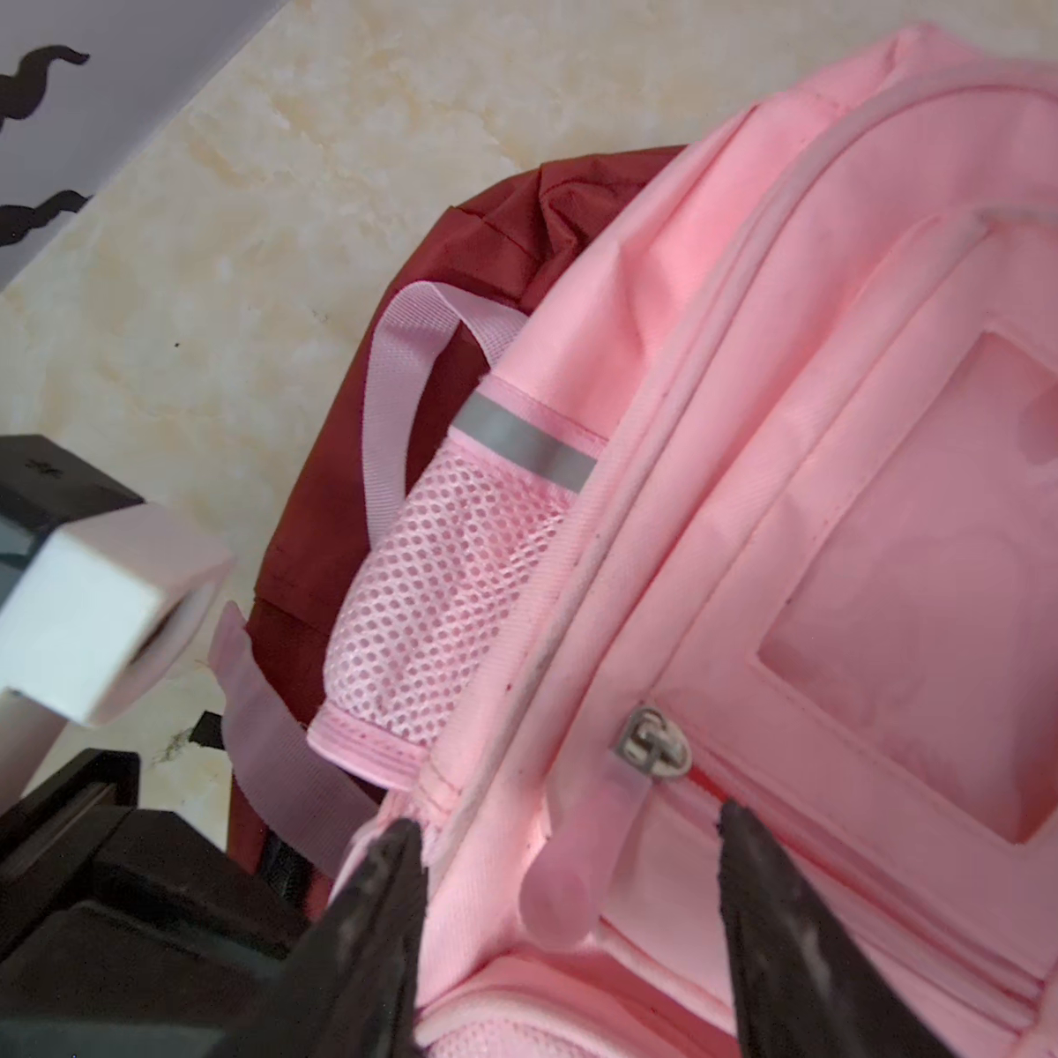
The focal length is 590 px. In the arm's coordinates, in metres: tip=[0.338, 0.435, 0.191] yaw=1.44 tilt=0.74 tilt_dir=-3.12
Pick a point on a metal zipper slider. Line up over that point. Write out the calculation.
Metal zipper slider: at (652, 743)
Where the gripper would land: (580, 841)
Offset right in the picture ≈ 0.012 m
Offset up in the picture ≈ 0.014 m
Picture right, in the arm's axes = (cos(yaw), sin(yaw)) = (cos(1.44), sin(1.44)) = (0.130, 0.991)
Picture up, in the arm's axes = (-sin(yaw), cos(yaw)) = (-0.991, 0.130)
Move = offset right * picture right + offset up * picture up = 0.012 * (0.130, 0.991) + 0.014 * (-0.991, 0.130) = (-0.012, 0.014) m
Target = tip + move = (0.338, 0.435) + (-0.012, 0.014) = (0.326, 0.449) m
Distance to move = sqrt((-0.012)^2 + 0.014^2) = 0.018 m
Lined up already (within 0.02 m)? 0.018 < 0.02, so yes
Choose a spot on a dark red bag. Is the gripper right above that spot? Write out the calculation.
Dark red bag: at (322, 498)
Where the gripper would land: (580, 841)
Offset right in the picture ≈ -0.117 m
Offset up in the picture ≈ 0.090 m
Picture right, in the arm's axes = (cos(yaw), sin(yaw)) = (cos(1.44), sin(1.44)) = (0.130, 0.991)
Picture up, in the arm's axes = (-sin(yaw), cos(yaw)) = (-0.991, 0.130)
Move = offset right * picture right + offset up * picture up = -0.117 * (0.130, 0.991) + 0.090 * (-0.991, 0.130) = (-0.104, -0.104) m
Target = tip + move = (0.338, 0.435) + (-0.104, -0.104) = (0.234, 0.331) m
Distance to move = sqrt((-0.104)^2 + (-0.104)^2) = 0.147 m
Lined up (within 0.02 m)? 0.147 >= 0.02, so no
